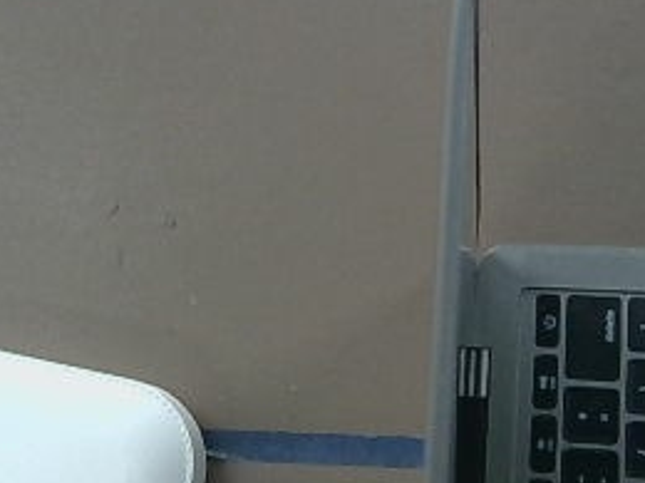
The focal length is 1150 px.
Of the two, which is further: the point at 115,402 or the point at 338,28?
the point at 338,28

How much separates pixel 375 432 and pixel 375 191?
8.0cm

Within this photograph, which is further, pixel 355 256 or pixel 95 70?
pixel 95 70

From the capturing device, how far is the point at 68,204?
0.40 m

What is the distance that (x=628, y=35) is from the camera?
0.38 metres

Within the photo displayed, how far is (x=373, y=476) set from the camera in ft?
1.19

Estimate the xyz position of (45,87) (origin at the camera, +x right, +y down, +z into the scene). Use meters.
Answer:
(-0.098, -0.055, 0.416)

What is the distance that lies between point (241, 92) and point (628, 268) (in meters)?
0.14

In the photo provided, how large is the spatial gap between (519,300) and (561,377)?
2.7 centimetres

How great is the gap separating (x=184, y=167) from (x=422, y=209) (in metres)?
0.08

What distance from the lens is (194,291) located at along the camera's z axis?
1.272ft

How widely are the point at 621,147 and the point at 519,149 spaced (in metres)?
0.03

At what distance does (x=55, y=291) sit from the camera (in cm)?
39.7

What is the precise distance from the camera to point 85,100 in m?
0.41

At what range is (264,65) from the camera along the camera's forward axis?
0.40 metres

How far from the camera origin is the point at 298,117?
396mm

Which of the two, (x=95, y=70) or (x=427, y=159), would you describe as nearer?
(x=427, y=159)

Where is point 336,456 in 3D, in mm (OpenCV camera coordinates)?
(4, 69, 366)

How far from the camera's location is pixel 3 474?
0.36 meters

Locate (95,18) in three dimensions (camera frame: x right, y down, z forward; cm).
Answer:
(-8.1, -8.0, 41.9)
